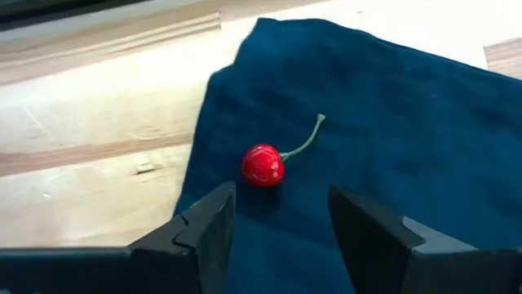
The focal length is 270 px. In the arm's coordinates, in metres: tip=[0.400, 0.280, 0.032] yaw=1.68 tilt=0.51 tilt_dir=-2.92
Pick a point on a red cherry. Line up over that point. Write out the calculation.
Red cherry: at (262, 164)
Spot straight below the gripper: (286, 194)
Error right in the picture ≈ -0.012 m
Error up in the picture ≈ 0.014 m
Picture right, in the arm's axes = (cos(yaw), sin(yaw)) = (cos(1.68), sin(1.68)) = (-0.109, 0.994)
Picture up, in the arm's axes = (-sin(yaw), cos(yaw)) = (-0.994, -0.109)
Move = error right × picture right + error up × picture up = -0.012 × (-0.109, 0.994) + 0.014 × (-0.994, -0.109) = (-0.013, -0.013) m
Goal = tip + move = (0.400, 0.280) + (-0.013, -0.013) = (0.387, 0.267) m
Length of the move = √((-0.013)² + (-0.013)²) = 0.018 m
Already lined up (within 0.02 m)? 0.018 < 0.02, so yes
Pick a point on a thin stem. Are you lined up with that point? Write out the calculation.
Thin stem: at (285, 155)
Spot straight below the gripper: (286, 194)
Error right in the picture ≈ 0.000 m
Error up in the picture ≈ 0.020 m
Picture right, in the arm's axes = (cos(yaw), sin(yaw)) = (cos(1.68), sin(1.68)) = (-0.109, 0.994)
Picture up, in the arm's axes = (-sin(yaw), cos(yaw)) = (-0.994, -0.109)
Move = error right × picture right + error up × picture up = 0.000 × (-0.109, 0.994) + 0.020 × (-0.994, -0.109) = (-0.020, -0.002) m
Goal = tip + move = (0.400, 0.280) + (-0.020, -0.002) = (0.380, 0.278) m
Length of the move = √((-0.020)² + (-0.002)²) = 0.02010 m
Lined up (within 0.02 m)? 0.02010 ≥ 0.02, so no
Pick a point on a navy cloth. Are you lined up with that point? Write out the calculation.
Navy cloth: at (418, 143)
Spot straight below the gripper: (286, 194)
Error right in the picture ≈ 0.069 m
Error up in the picture ≈ 0.026 m
Picture right, in the arm's axes = (cos(yaw), sin(yaw)) = (cos(1.68), sin(1.68)) = (-0.109, 0.994)
Picture up, in the arm's axes = (-sin(yaw), cos(yaw)) = (-0.994, -0.109)
Move = error right × picture right + error up × picture up = 0.069 × (-0.109, 0.994) + 0.026 × (-0.994, -0.109) = (-0.033, 0.066) m
Goal = tip + move = (0.400, 0.280) + (-0.033, 0.066) = (0.367, 0.346) m
Length of the move = √((-0.033)² + 0.066²) = 0.074 m
Lined up (within 0.02 m)? 0.074 ≥ 0.02, so no
